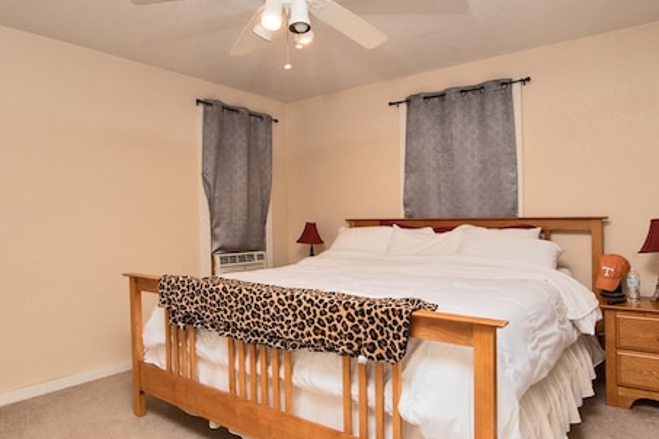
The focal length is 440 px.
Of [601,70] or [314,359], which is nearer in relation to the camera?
[314,359]

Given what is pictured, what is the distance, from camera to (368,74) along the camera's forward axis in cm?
379

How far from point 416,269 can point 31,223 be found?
97.5 inches

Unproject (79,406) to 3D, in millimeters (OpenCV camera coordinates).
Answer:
(-1478, 1104, 2601)

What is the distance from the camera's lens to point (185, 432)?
7.37ft

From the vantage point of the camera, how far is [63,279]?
2961 millimetres

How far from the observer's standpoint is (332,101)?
433cm

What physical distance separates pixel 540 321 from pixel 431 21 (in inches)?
74.5

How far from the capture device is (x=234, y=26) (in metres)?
2.77

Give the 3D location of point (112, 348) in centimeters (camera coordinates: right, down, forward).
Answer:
(-158, 94, 321)

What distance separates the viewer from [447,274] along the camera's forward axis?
8.78 feet

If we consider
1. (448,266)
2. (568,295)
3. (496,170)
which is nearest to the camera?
(568,295)

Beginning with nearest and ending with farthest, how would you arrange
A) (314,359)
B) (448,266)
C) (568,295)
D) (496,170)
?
(314,359)
(568,295)
(448,266)
(496,170)

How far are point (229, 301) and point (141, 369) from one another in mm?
913

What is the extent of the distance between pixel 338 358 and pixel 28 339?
7.39 ft

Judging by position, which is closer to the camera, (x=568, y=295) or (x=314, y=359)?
(x=314, y=359)

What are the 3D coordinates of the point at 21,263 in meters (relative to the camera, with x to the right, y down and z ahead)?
(-1.94, 0.28, 2.76)

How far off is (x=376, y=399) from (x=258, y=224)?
2.92 meters

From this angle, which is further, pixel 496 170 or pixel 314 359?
pixel 496 170

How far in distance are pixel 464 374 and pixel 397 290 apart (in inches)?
28.6

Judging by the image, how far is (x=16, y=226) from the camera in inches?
108

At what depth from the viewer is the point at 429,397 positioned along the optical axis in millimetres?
1427

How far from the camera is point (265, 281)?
2.39 m
